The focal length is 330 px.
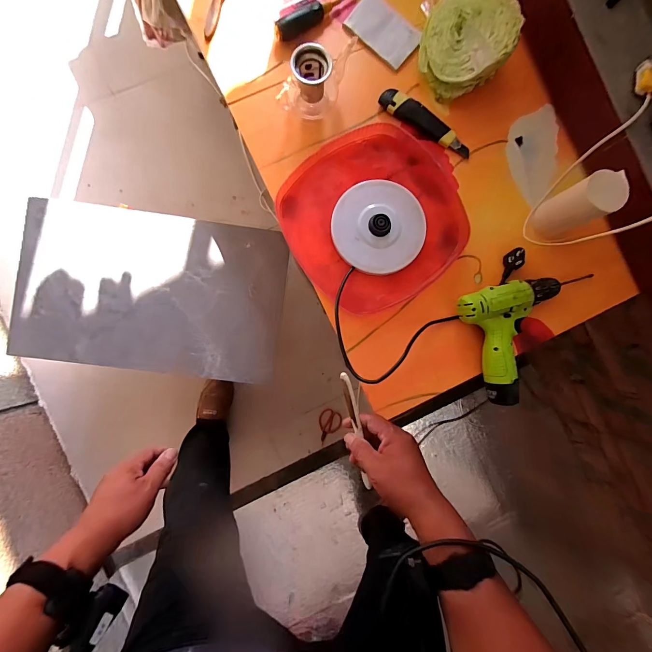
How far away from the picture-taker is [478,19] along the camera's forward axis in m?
0.510

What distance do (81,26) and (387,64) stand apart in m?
1.483

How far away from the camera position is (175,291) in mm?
742

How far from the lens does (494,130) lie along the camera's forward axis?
0.600 m

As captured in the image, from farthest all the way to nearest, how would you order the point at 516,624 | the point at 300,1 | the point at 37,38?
1. the point at 37,38
2. the point at 300,1
3. the point at 516,624

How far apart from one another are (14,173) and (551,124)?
1635 mm

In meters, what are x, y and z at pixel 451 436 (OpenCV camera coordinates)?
(0.420, 0.371, 1.106)

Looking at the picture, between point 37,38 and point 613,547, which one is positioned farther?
point 37,38

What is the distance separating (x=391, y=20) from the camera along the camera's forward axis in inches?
22.29

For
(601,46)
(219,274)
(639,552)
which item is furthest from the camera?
(639,552)

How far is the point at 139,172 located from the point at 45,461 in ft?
3.019

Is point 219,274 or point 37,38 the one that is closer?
point 219,274

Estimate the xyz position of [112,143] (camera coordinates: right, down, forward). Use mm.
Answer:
(-681, -583, 1053)

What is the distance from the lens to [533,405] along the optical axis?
1.201 m

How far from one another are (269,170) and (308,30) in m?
0.250

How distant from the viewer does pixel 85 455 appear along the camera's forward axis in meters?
1.051

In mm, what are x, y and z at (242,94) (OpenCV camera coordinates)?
(-141, -390, 556)

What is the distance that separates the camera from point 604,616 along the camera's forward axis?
1100 mm

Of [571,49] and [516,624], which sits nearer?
[516,624]

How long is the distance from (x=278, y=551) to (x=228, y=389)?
0.538 meters

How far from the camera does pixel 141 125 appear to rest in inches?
41.66

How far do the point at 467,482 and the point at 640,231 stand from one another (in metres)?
0.855

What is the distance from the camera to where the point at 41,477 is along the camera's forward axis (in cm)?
92.1
